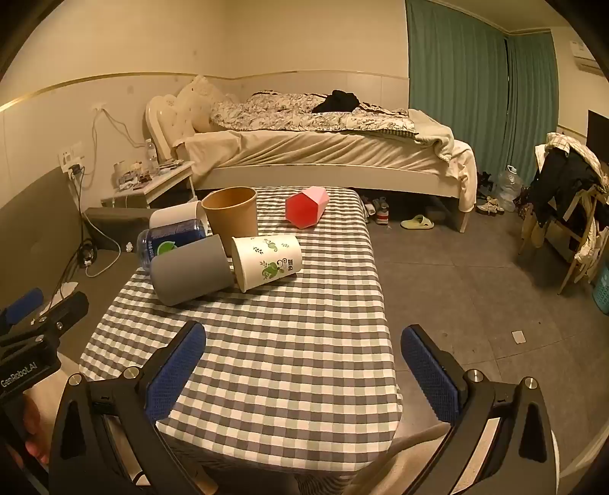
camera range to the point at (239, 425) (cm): 16.3
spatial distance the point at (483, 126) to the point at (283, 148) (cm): 279.4
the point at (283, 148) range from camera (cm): 124.3
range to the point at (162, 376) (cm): 6.4
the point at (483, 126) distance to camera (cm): 203.3
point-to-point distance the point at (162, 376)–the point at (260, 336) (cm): 18.7
